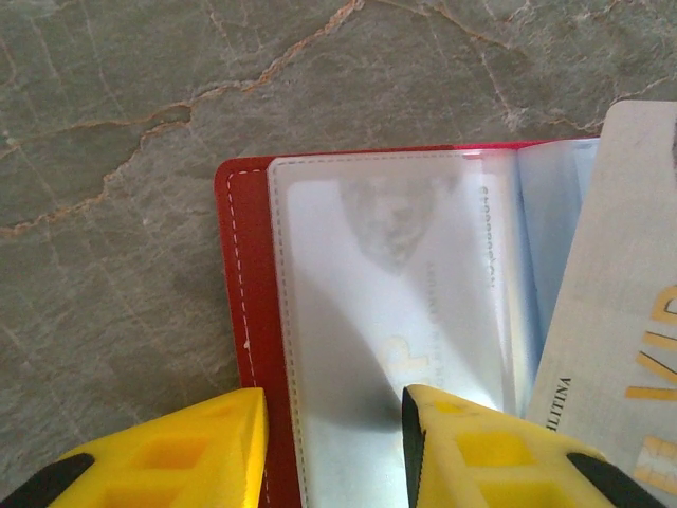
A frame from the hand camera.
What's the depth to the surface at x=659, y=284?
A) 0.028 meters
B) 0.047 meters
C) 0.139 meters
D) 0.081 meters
D
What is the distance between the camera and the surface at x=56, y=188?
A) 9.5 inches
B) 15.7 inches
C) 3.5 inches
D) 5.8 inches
C
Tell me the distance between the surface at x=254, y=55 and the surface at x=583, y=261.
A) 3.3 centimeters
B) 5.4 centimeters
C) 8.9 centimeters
C
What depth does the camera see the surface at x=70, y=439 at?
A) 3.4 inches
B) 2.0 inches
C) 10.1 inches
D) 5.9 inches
A
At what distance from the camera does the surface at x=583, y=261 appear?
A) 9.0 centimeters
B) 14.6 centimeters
A
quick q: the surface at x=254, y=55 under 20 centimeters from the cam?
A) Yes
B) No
A
